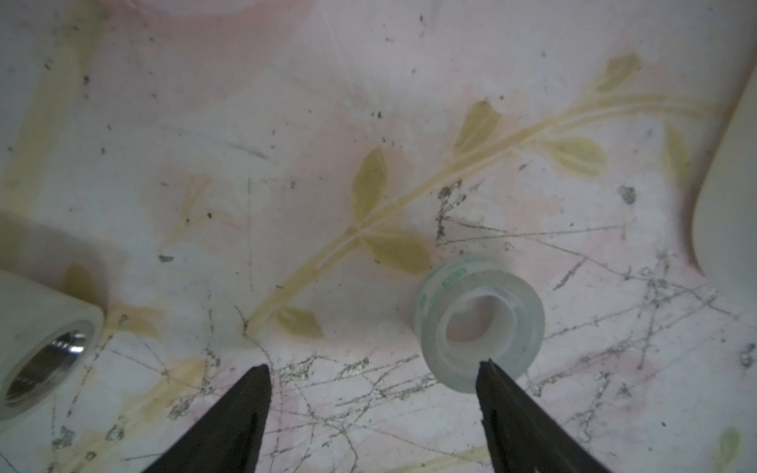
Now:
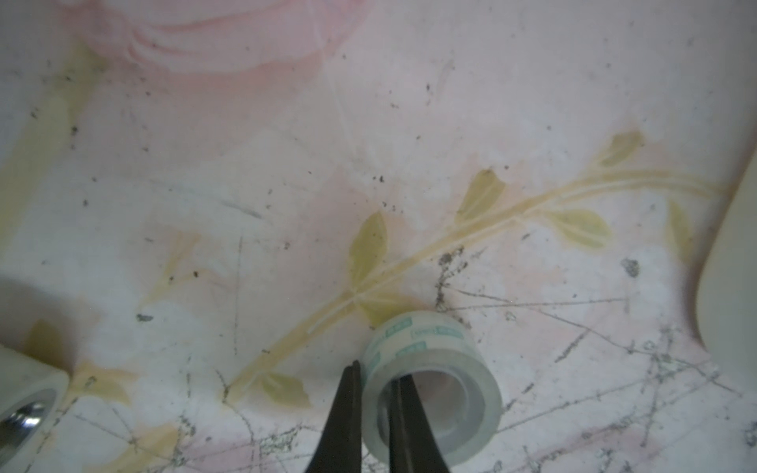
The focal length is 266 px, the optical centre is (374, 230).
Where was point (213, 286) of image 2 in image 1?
[226, 226]
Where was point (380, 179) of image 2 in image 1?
[378, 115]
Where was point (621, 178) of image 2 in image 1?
[617, 103]
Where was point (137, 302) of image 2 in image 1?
[158, 243]
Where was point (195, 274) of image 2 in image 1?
[209, 216]
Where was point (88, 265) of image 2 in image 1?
[111, 210]
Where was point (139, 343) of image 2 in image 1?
[163, 282]
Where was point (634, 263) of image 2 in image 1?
[631, 189]
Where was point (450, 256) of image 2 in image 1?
[448, 189]
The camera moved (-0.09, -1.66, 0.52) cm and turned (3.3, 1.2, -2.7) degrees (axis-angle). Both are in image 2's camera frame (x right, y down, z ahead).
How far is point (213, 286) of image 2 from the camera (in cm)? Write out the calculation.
In image 1: (226, 226)
Lens distortion: small
Corrected for the turn = (226, 226) rotated by (-3.3, -1.2, 2.7) degrees = (219, 234)
Parallax in y = 234 - 286 = -52 px
Pixels from centre = 234 - 230 = 4 px
Depth = (focal length · move down - pixels from centre · move ahead) / parallax = (266 · (-1.66) - 4 · 0.52) / (-52) = (-441.56 - 2.08) / (-52) = -443.64 / (-52) = 8.5 cm
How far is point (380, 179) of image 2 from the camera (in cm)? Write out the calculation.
In image 1: (378, 115)
Lens distortion: small, but non-square pixels can throw off triangulation
Depth ≈ 9.3 cm
